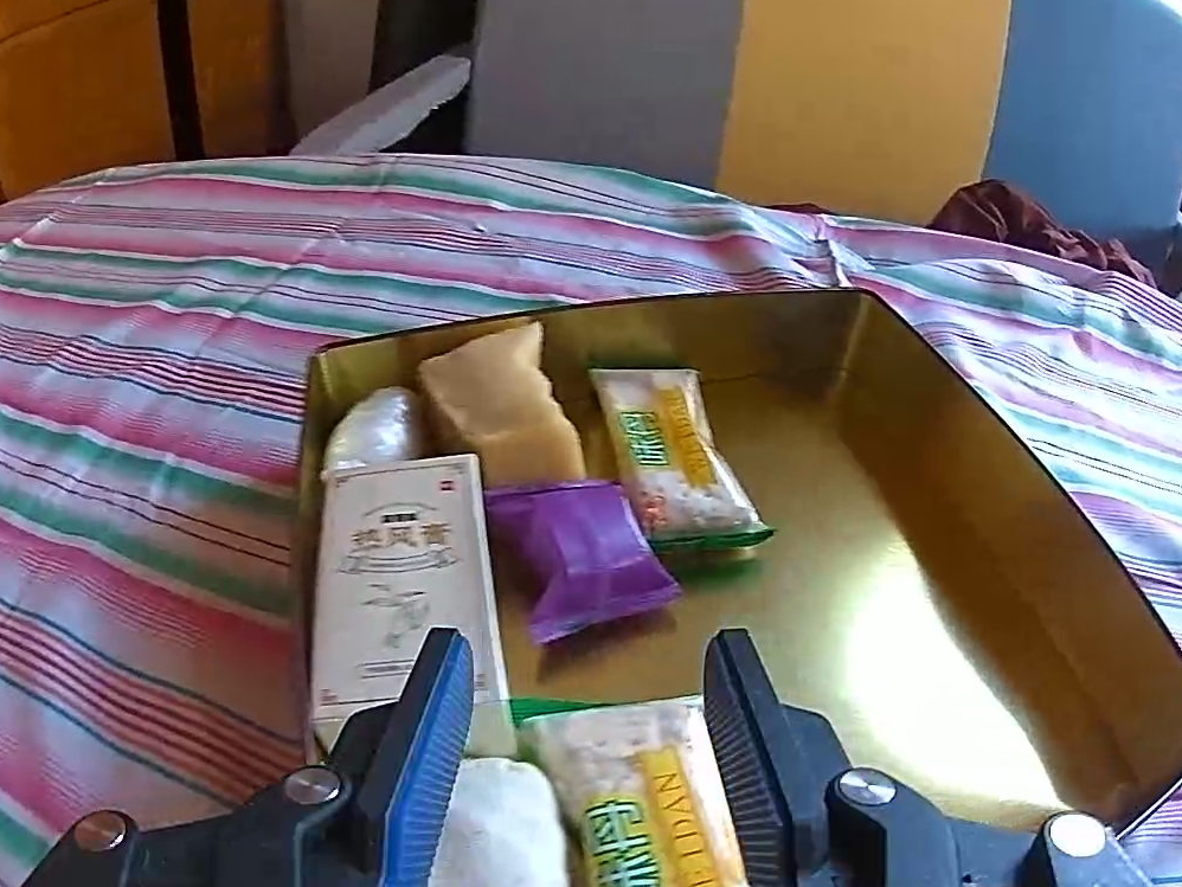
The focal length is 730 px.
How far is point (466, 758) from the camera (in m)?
0.18
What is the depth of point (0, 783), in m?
0.18
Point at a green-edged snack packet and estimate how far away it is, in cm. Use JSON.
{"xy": [669, 860], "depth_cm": 16.3}
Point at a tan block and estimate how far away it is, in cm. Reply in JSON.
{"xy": [500, 403], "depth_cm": 26.8}
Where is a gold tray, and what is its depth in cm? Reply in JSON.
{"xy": [995, 503], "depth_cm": 28.1}
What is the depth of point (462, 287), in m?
0.42
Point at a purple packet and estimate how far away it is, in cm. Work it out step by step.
Location: (586, 558)
Edges: (561, 483), (606, 624)
Apparent span = √((606 − 561)² + (624 − 483)²) = 148 px
True span ≈ 5.2 cm
Depth = focal length × true span ÷ apparent span = 730 × 5.2 ÷ 148 = 25.6 cm
